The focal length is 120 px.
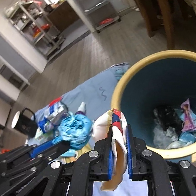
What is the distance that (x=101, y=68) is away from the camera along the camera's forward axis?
898 millimetres

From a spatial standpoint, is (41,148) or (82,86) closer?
(41,148)

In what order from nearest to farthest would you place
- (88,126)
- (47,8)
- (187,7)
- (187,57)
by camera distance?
(88,126) → (187,57) → (187,7) → (47,8)

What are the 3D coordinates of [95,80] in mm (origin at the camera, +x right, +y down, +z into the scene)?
(-10, -58, 415)

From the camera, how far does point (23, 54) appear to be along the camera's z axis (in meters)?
1.728

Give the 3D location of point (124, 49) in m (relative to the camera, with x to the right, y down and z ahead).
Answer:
(0.192, -0.365, 0.869)

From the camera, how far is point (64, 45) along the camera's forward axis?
6.929 feet

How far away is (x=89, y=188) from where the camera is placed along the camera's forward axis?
0.059 meters

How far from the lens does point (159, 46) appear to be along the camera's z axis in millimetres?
672

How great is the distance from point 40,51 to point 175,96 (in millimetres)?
2450

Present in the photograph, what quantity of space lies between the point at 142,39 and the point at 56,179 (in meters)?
0.976

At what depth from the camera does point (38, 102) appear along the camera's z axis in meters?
1.362

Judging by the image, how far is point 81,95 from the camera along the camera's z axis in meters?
0.428

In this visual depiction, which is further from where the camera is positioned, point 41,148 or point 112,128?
point 41,148

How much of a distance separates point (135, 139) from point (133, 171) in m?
0.032

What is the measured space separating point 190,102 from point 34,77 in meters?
2.384

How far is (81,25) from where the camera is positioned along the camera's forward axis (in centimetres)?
235.4

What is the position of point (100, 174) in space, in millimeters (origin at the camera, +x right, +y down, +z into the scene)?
(0, 47, 67)

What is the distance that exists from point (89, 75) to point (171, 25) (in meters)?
0.661

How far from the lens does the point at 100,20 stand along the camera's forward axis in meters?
1.388

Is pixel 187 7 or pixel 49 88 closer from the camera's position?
pixel 187 7

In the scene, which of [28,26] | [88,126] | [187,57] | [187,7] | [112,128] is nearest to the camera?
[112,128]

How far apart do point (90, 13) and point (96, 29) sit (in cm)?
24.1
